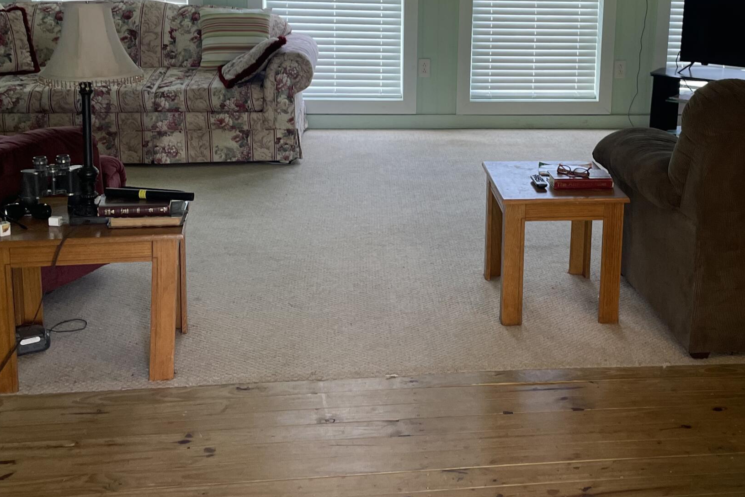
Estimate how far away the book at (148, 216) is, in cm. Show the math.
Opposite edges: (99, 209), (187, 207)
True span ≈ 27.1 cm
Span in pixels = √((187 - 99)² + (209 - 207)²) = 88 px
Focal length ≈ 1030 px
Depth = focal length · true span / span in pixels = 1030 · 27.1 / 88 = 317.2 cm
